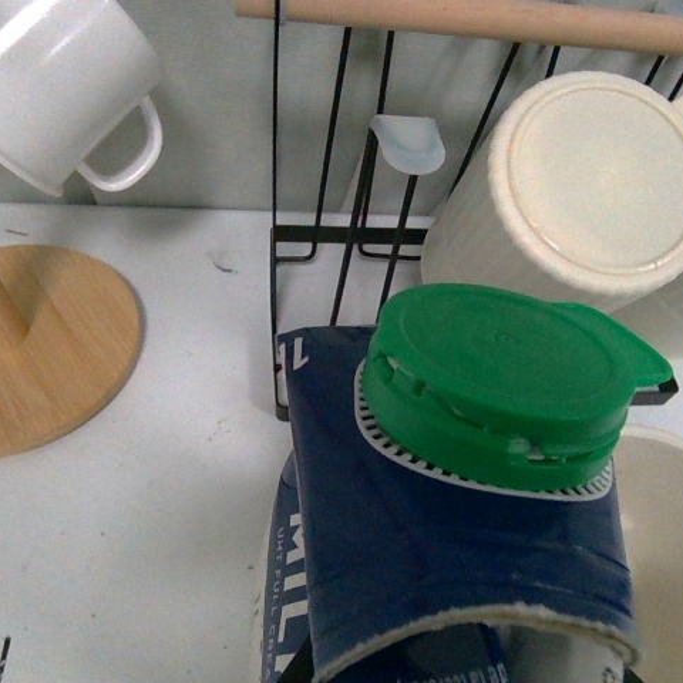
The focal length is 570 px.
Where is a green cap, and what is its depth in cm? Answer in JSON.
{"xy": [505, 369], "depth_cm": 7.7}
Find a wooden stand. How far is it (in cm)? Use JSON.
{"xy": [6, 357], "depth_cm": 26.7}
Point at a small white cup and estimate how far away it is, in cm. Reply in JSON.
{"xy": [51, 73], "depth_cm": 18.6}
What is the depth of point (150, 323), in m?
0.305
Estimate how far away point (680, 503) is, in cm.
21.5
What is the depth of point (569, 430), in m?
0.072
